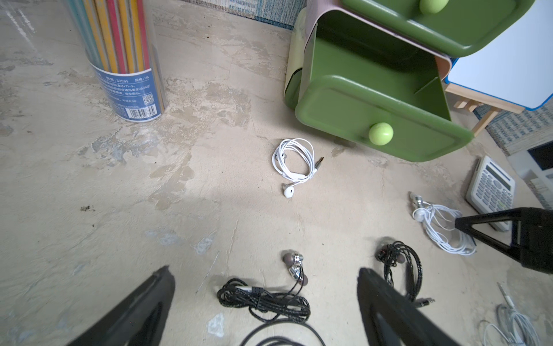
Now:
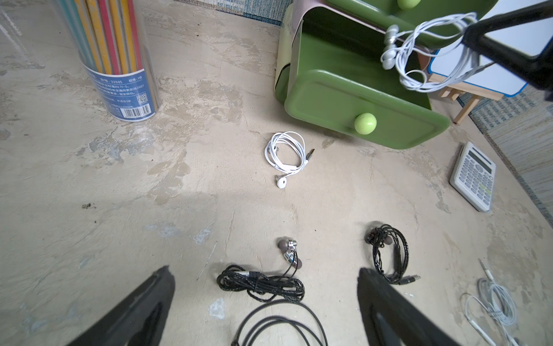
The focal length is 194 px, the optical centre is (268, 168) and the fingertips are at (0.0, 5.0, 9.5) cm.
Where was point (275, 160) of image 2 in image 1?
[282, 167]
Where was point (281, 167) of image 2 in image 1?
[288, 175]
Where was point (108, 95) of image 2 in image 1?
[114, 95]
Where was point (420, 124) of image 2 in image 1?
[440, 136]
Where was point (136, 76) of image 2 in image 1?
[142, 75]
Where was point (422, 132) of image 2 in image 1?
[442, 144]
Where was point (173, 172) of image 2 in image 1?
[177, 176]
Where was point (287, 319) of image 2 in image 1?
[290, 340]
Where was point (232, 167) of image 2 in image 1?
[237, 174]
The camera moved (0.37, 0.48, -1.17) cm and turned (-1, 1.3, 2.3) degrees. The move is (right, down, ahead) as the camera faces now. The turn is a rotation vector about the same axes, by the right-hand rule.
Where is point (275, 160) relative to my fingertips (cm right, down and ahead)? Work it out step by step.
Match in image 1: (282, 167)
Lens distortion: small
With the camera's turn undone = (282, 167) rotated by (1, -1.3, -2.3) degrees = (277, 163)
Shift in y = 163 - 160 = 3 px, too small to triangulate
Depth by eye: about 28.0 cm
Right of the camera = (x - centre x) * depth / focal length = (275 - 268) * 28.0 / 194 = 1.0 cm
Down from the camera = (y - centre y) * depth / focal length = (160 - 168) * 28.0 / 194 = -1.2 cm
Offset = (right, down, depth) - fingertips = (1.0, -1.2, 28.0) - (0.0, 5.0, 9.5) = (1.0, -6.2, 18.5) cm
Is that point where the fingertips would close? no
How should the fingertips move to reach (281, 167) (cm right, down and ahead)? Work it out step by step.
Match in image 1: (288, 175)
Lens distortion: small
With the camera's turn undone = (288, 175) rotated by (1, -1.3, -2.3) degrees = (284, 171)
Shift in y = 171 - 167 = 4 px, too small to triangulate
Depth by eye: about 27.9 cm
Right of the camera = (x - centre x) * depth / focal length = (281 - 268) * 27.9 / 194 = 1.9 cm
Down from the camera = (y - centre y) * depth / focal length = (167 - 168) * 27.9 / 194 = -0.1 cm
Offset = (right, down, depth) - fingertips = (1.9, -0.1, 27.9) - (0.0, 5.0, 9.5) = (1.9, -5.1, 18.4) cm
Is that point where the fingertips would close? no
